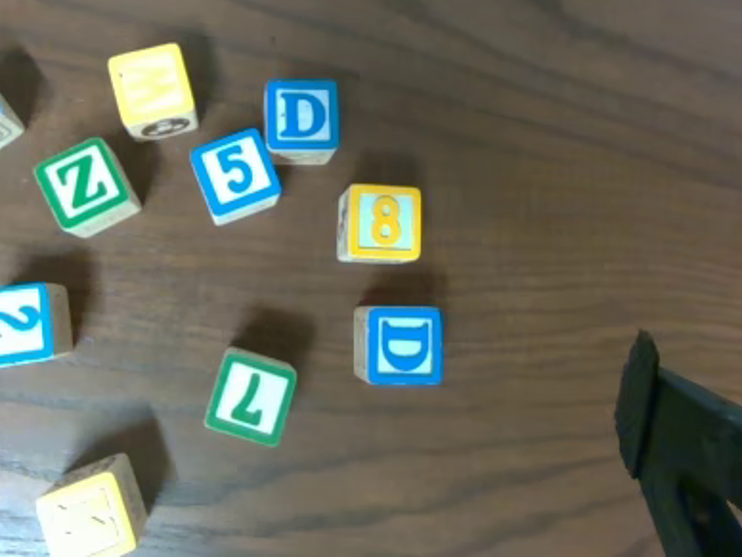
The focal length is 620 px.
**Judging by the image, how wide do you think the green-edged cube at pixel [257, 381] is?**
0.030 m or so.

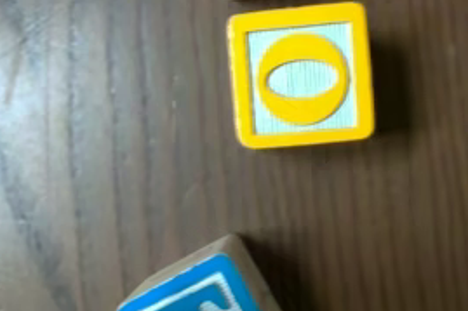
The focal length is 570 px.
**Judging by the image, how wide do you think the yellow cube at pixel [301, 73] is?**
0.030 m or so.

